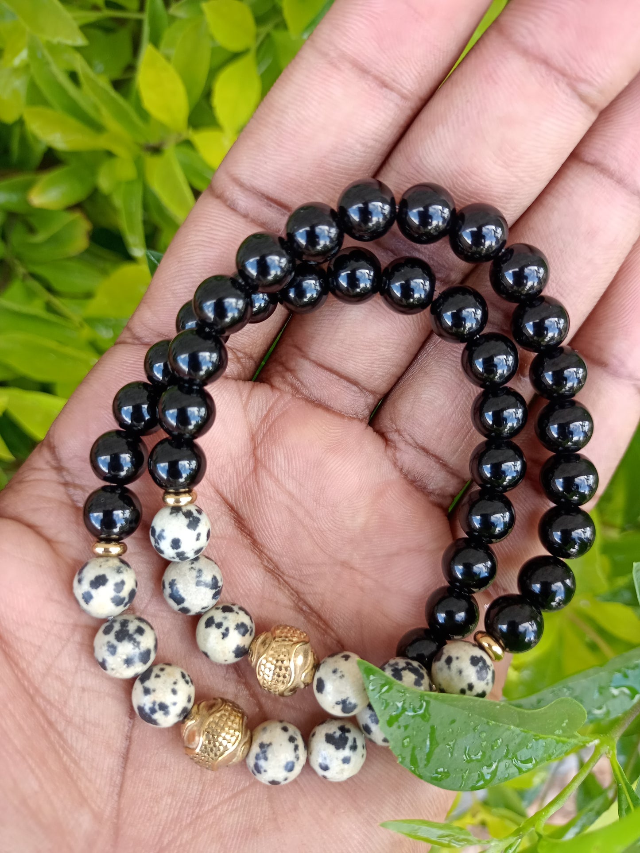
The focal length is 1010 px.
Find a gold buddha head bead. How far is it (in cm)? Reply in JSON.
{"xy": [216, 734], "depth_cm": 13.1}
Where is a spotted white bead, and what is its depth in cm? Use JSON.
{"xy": [339, 685], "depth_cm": 13.5}
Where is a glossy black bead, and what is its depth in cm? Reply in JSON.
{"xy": [366, 209], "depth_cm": 14.0}
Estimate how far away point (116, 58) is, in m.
0.166
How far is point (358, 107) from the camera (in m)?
0.148
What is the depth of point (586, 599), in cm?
14.9
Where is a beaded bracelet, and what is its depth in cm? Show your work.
Location: (479, 503)
Endpoints: (184, 746), (500, 213)
Size in pixels = sqrt((500 - 184)^2 + (746 - 213)^2) = 620 px
Physical size ≈ 8.6 cm
Distance from the camera = focal length * physical size / size in pixels = 1010 * 8.6 / 620 = 14.0 cm
